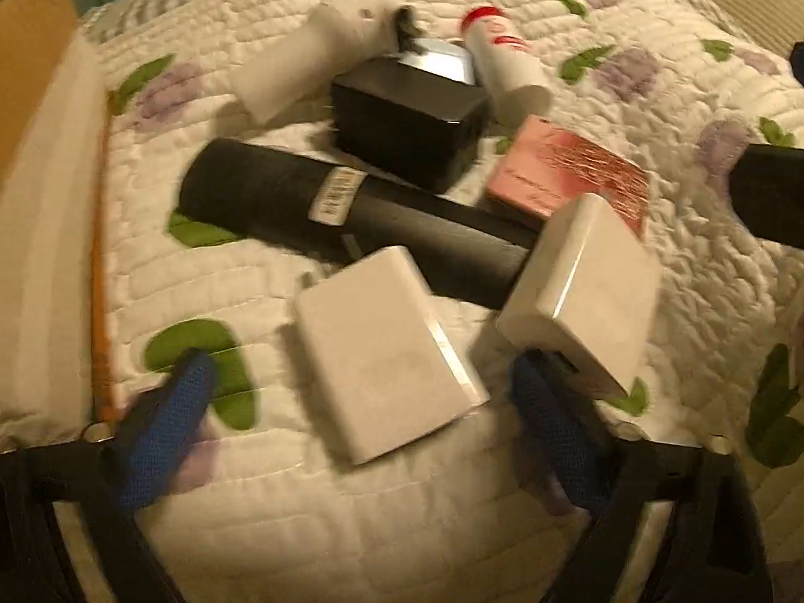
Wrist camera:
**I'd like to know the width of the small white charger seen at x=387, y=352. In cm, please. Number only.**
4.3

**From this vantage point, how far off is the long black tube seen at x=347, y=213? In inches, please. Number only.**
5.6

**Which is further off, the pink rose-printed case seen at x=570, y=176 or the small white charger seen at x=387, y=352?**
pink rose-printed case

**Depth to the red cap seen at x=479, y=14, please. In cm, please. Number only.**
19.4

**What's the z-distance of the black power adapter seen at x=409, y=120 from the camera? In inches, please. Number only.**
5.8

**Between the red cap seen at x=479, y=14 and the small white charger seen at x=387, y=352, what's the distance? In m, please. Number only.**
0.202

